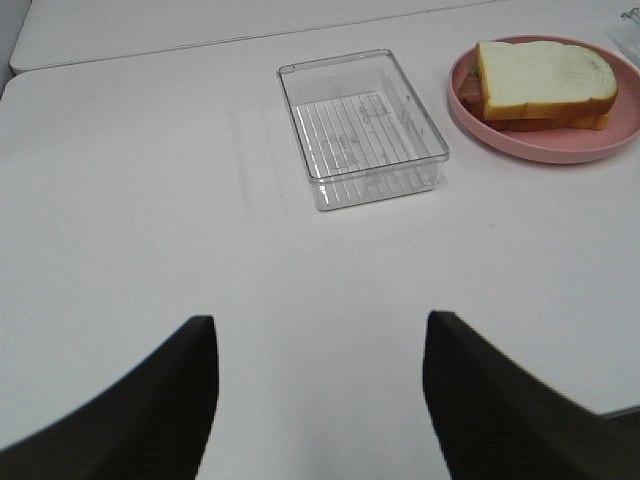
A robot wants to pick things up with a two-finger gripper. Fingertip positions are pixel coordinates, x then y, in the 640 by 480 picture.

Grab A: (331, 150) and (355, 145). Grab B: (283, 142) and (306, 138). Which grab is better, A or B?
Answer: B

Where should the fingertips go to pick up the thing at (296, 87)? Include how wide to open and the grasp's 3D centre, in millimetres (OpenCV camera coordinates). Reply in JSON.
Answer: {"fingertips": [[284, 148], [308, 144]], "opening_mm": 26, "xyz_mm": [-23, -76, 524]}

